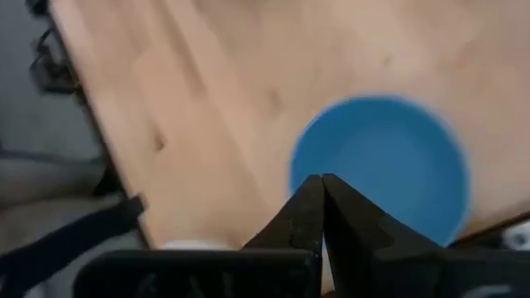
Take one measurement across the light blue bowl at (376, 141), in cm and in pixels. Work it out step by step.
Actual span ≈ 14.4 cm
Edge pixels: (305, 130), (468, 188)
Span in pixels = √((468 - 305)² + (188 - 130)²) = 173 px
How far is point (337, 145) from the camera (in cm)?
30.9
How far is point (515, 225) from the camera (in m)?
0.261
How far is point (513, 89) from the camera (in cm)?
28.1
